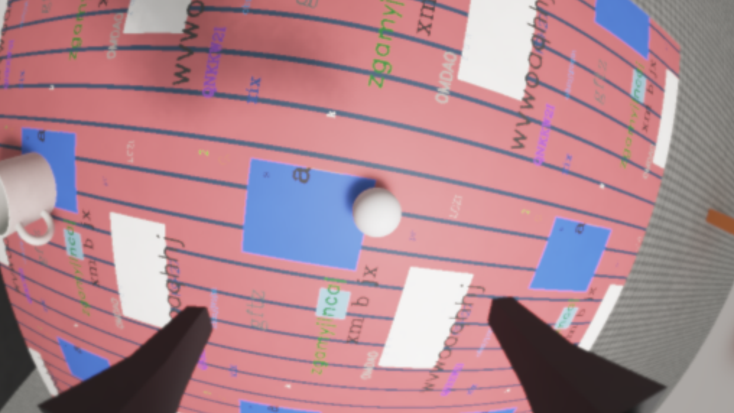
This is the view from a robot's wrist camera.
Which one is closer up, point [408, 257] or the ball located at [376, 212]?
Closer: the ball located at [376, 212]

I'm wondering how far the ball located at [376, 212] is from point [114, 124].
Estimated: 0.28 m.

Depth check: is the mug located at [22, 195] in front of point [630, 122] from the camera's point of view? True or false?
True.

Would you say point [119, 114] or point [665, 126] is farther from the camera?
Point [665, 126] is further away.

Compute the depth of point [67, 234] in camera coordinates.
Close to 0.27 m.

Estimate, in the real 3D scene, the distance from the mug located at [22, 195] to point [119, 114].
I get 0.15 m.

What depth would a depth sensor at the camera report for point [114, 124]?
Around 0.24 m.

